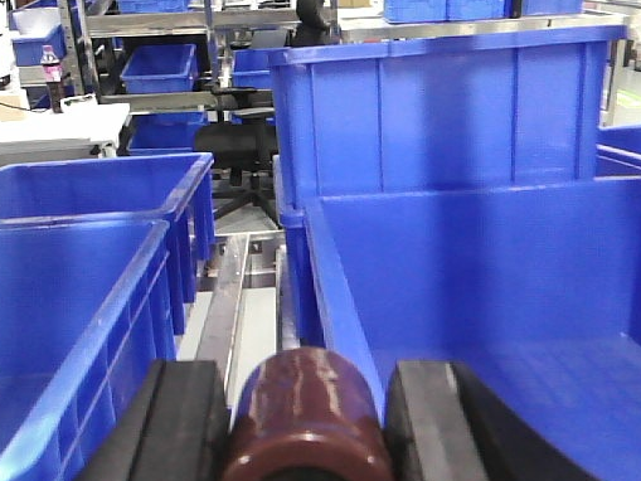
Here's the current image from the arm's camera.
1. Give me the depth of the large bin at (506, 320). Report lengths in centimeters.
62.8 cm
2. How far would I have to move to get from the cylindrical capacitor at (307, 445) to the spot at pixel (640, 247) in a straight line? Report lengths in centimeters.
61.0 cm
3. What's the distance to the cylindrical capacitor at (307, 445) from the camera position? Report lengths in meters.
0.087 m
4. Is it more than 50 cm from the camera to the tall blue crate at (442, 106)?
Yep
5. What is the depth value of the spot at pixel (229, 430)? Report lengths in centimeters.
10.2 cm
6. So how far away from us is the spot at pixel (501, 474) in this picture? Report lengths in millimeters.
83 mm
